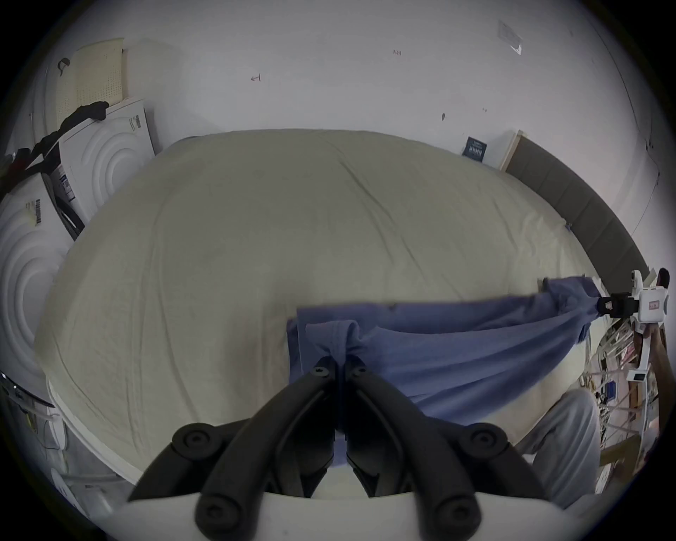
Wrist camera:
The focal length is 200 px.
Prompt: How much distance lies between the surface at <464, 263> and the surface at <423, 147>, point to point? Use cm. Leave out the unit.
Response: 77.3

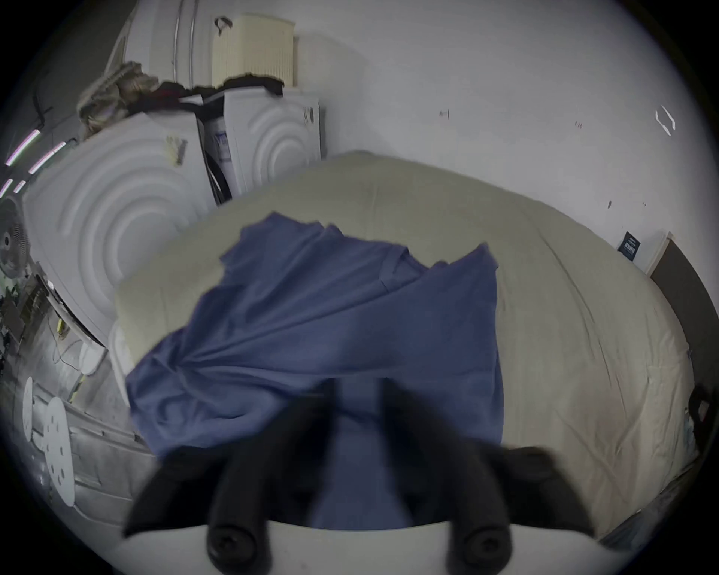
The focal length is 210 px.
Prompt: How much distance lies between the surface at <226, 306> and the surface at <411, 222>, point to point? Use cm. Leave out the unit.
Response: 36.0

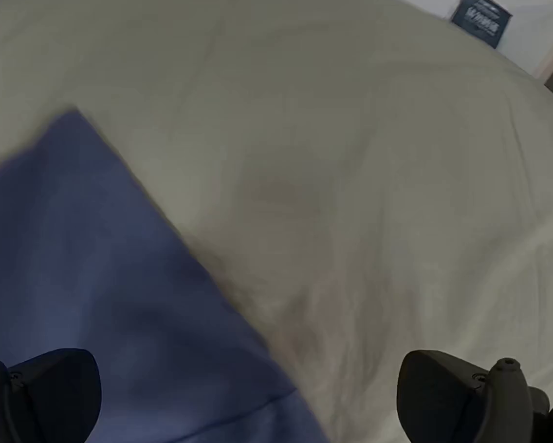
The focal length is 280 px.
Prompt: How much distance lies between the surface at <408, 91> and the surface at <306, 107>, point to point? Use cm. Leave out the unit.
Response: 11.2

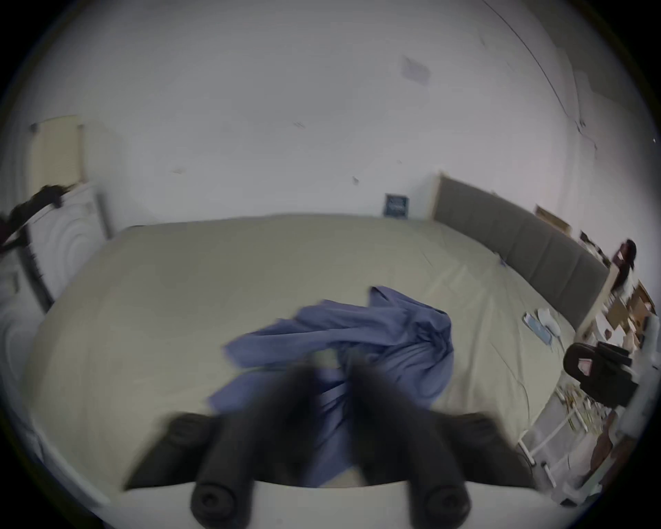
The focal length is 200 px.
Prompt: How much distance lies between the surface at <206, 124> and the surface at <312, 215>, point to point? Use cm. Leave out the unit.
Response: 80.4

